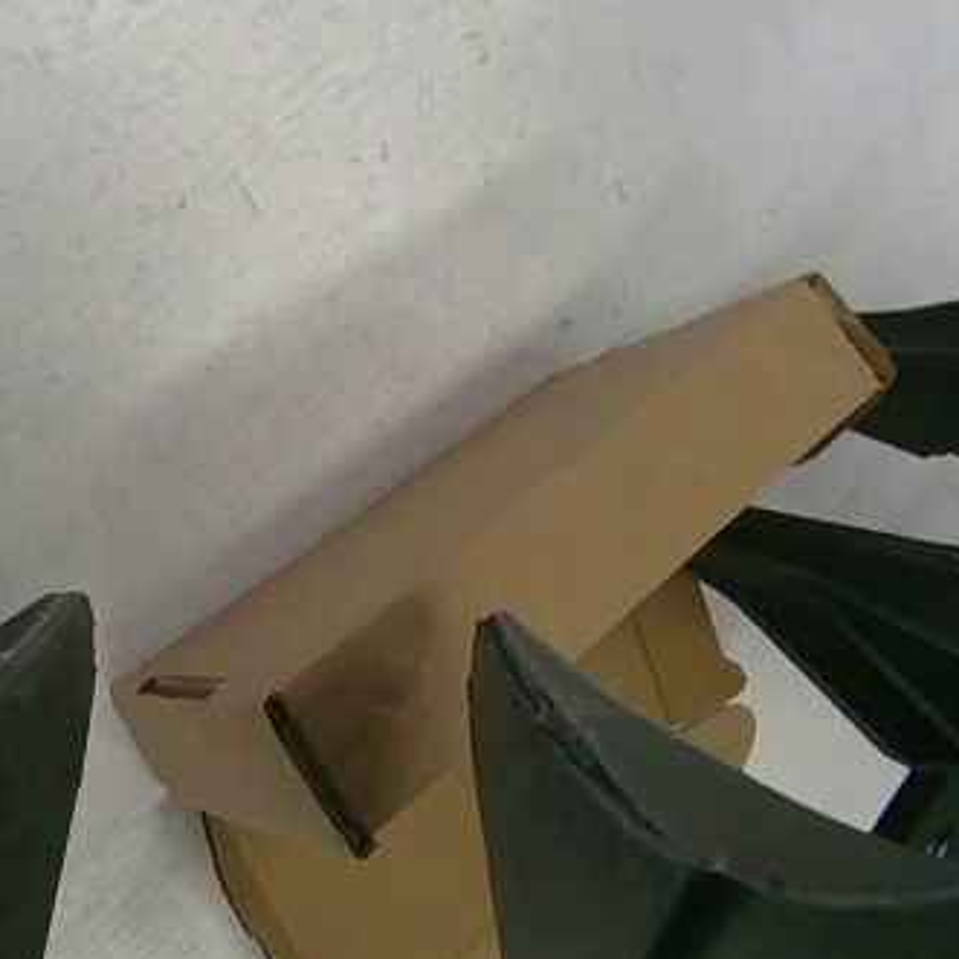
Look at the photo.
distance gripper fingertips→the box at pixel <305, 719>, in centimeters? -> I estimate 1.5 cm.
